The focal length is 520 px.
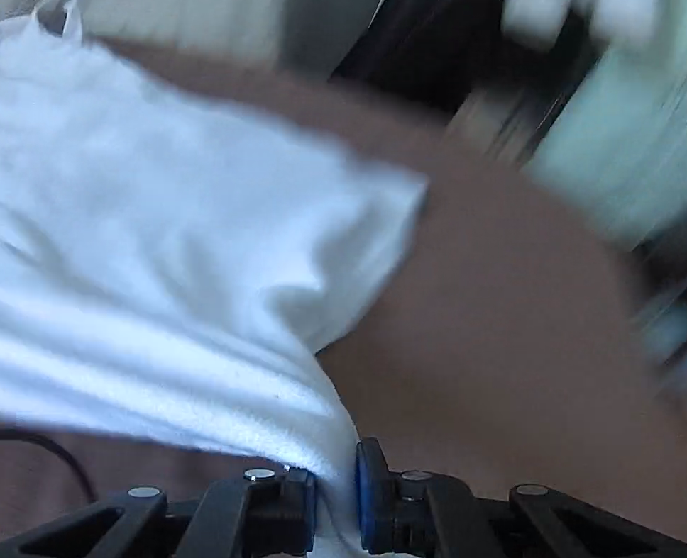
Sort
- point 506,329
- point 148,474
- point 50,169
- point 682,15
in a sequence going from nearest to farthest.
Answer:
point 148,474 → point 50,169 → point 506,329 → point 682,15

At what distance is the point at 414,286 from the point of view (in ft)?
1.431

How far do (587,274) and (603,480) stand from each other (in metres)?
0.260

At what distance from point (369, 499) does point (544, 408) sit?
1.129ft

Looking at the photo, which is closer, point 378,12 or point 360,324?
point 360,324

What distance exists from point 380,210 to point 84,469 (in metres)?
0.322

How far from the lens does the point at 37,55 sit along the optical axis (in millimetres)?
432

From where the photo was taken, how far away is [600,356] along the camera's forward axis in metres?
0.469

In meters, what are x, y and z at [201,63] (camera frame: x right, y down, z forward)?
(-0.162, -0.253, 0.569)

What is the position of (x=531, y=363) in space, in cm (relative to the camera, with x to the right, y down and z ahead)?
(16.0, 6.9, 42.8)

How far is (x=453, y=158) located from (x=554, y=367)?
11.21 inches

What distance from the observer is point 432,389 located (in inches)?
14.55

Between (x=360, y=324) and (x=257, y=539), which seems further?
(x=360, y=324)

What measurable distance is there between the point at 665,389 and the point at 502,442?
255 millimetres

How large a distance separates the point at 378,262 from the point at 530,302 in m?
0.161

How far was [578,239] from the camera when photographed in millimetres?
602

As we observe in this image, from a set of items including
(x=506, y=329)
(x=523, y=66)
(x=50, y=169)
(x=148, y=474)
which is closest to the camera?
(x=148, y=474)

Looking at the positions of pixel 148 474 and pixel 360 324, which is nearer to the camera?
pixel 148 474

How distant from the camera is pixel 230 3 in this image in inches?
27.46

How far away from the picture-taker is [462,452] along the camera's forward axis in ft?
1.114

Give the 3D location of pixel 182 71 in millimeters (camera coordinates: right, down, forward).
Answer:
(-177, -234, 543)

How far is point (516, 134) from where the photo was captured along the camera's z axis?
100.6cm

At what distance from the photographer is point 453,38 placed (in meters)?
0.836
